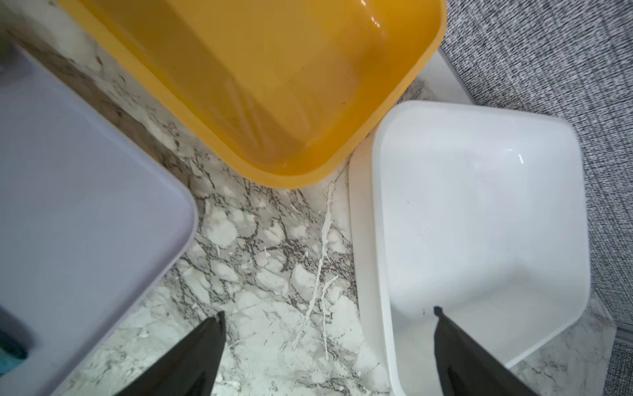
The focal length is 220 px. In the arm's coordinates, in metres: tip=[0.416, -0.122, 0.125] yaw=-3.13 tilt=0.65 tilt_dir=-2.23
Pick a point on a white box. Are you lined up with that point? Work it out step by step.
White box: at (480, 223)
Where the gripper would land if it went straight down: (268, 263)
Error right in the picture ≈ 0.298 m
Error up in the picture ≈ 0.026 m
Picture right, in the arm's axes = (cos(yaw), sin(yaw)) = (cos(-3.13), sin(-3.13)) = (-1.000, -0.012)
Picture up, in the arm's axes = (-sin(yaw), cos(yaw)) = (0.012, -1.000)
Move = error right × picture right + error up × picture up = 0.298 × (-1.000, -0.012) + 0.026 × (0.012, -1.000) = (-0.298, -0.030) m
Target = tip + move = (0.416, -0.122) + (-0.298, -0.030) = (0.118, -0.152) m
Distance to move = √((-0.298)² + (-0.030)²) = 0.300 m
Lined up (within 0.02 m)? 0.300 ≥ 0.02, so no
